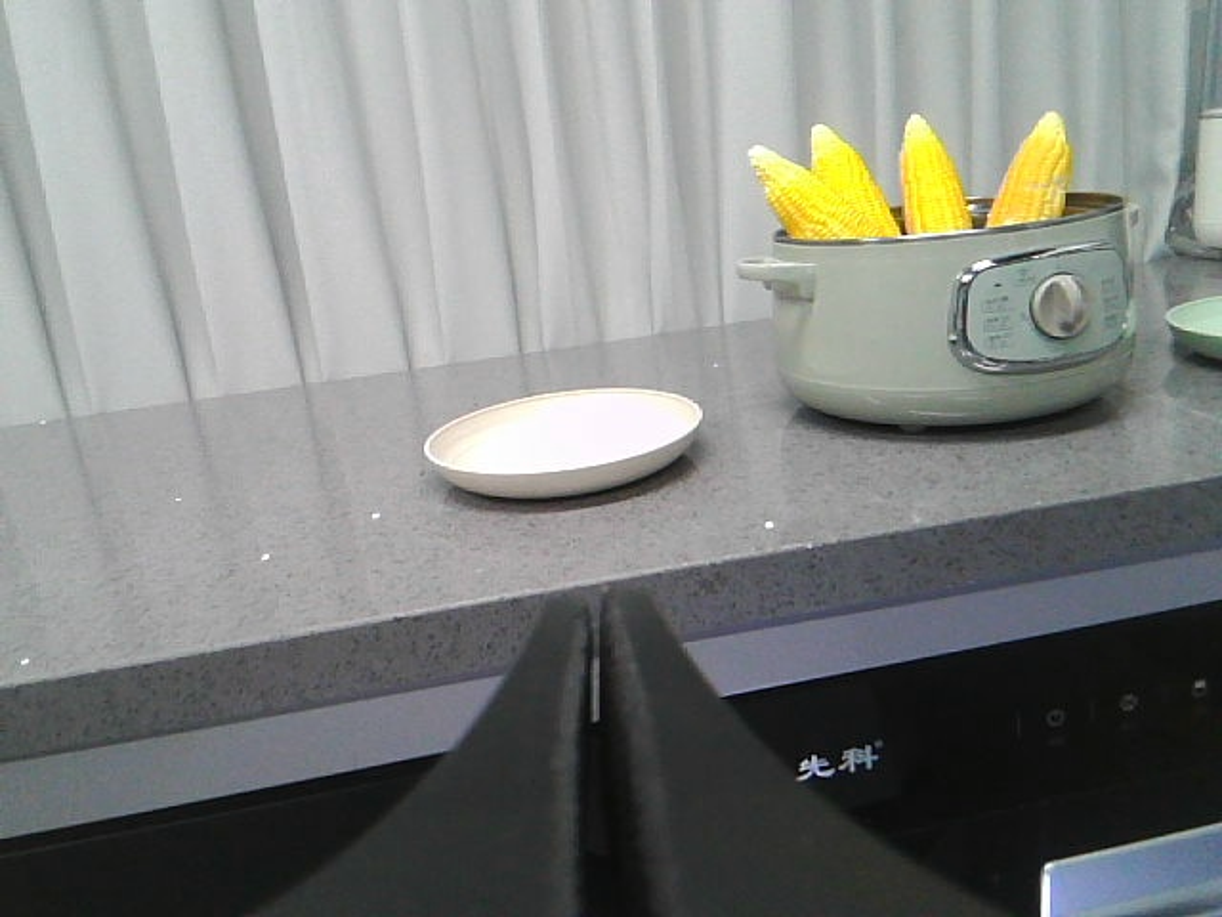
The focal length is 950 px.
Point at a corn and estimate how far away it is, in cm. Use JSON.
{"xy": [1041, 167], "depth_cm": 70.5}
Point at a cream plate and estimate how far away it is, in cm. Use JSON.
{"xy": [1194, 323], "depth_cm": 76.2}
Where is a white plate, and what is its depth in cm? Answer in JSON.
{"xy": [562, 444], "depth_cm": 70.6}
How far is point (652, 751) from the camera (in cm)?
8.3
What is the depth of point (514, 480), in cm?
59.1
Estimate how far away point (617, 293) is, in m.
1.119
